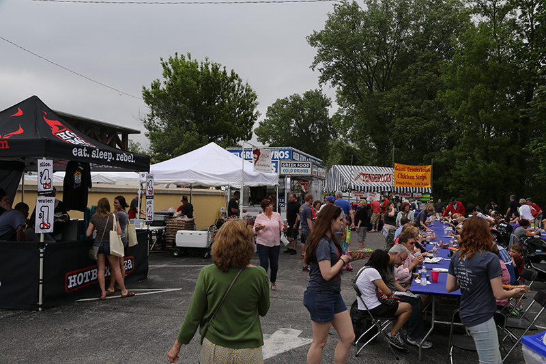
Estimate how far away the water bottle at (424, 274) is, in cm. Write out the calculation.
Edges: (423, 266), (423, 285)
Actual size ≈ 24.7 cm
Size in the image = 285 - 266 = 19 px
Focal length ≈ 400 px
Depth = focal length · actual size / size in the image = 400 · 24.7 / 19 = 520.0 cm
